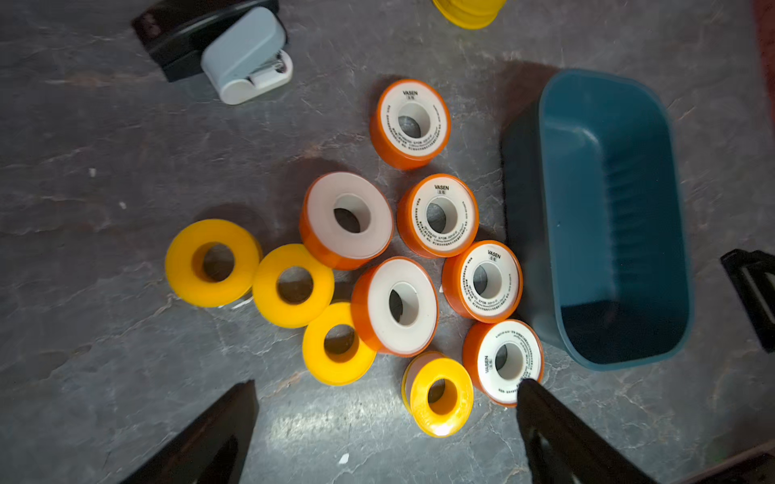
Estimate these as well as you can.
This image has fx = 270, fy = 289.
What's the depth of the sealing tape roll located at column 206, row 293 in this frame, in millimetres? Answer in JSON.
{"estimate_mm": 187}
Is the orange roll located at column 491, row 306 beyond where the jaws end up after a 310 millimetres advance along their pointing direction? Answer in JSON.
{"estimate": false}
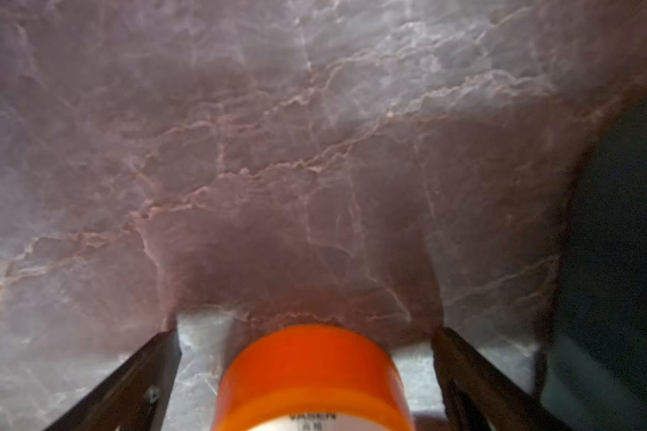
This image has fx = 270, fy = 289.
What's the depth of the orange sealing tape roll in this frame, in millimetres? Answer in JSON.
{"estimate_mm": 77}
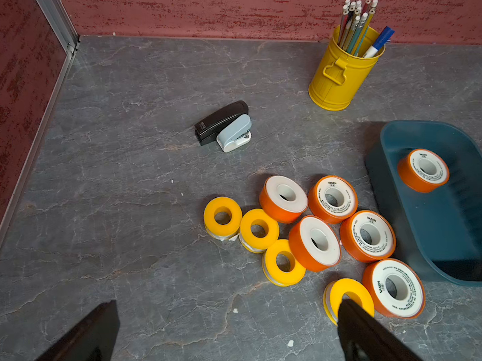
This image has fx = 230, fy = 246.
What's the depth of the sealing tape roll located at column 405, row 306 in this frame, in millimetres? Answer in JSON.
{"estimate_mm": 301}
